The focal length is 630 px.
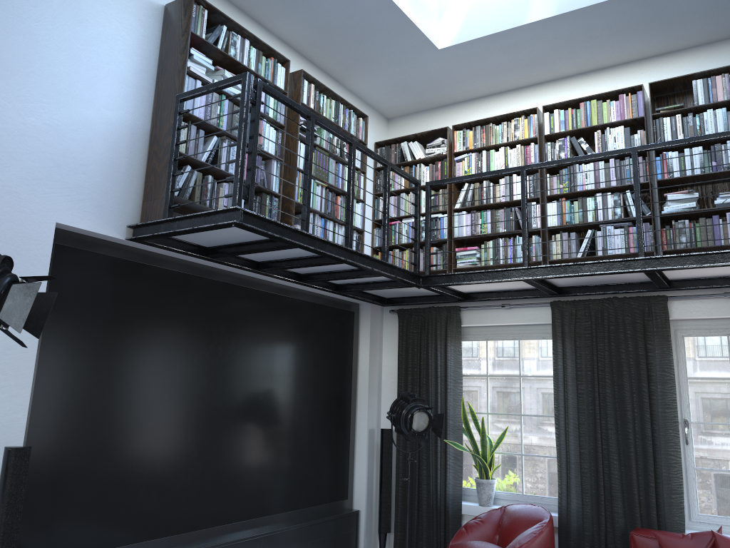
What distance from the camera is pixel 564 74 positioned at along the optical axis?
5958 millimetres

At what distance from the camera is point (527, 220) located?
4.95 m

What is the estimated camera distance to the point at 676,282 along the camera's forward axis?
5.08 m

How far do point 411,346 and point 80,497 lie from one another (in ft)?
10.8

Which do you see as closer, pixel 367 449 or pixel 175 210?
pixel 175 210

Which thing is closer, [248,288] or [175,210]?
[175,210]

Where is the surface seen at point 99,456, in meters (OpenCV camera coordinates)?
(-1.60, 1.25, 3.82)

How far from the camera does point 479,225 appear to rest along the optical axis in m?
5.89

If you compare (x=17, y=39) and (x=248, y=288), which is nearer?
(x=17, y=39)

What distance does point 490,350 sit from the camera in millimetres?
6006

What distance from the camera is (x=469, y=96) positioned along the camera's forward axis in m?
6.46

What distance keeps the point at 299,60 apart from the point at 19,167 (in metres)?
2.92

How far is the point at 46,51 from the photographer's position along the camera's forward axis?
3.65 m

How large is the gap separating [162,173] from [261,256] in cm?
100

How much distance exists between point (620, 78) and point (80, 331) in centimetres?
491

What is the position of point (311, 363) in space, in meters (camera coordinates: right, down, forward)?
(-0.48, 1.03, 5.65)

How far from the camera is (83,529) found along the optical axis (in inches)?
145

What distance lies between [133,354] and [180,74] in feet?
6.10

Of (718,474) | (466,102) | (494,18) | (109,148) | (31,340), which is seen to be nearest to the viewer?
(31,340)

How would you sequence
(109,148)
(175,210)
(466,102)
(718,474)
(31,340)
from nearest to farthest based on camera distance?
1. (31,340)
2. (109,148)
3. (175,210)
4. (718,474)
5. (466,102)

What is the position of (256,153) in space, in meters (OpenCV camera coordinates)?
(-0.64, -0.56, 3.71)

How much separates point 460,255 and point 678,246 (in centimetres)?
184

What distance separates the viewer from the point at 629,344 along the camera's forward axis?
5.14 meters
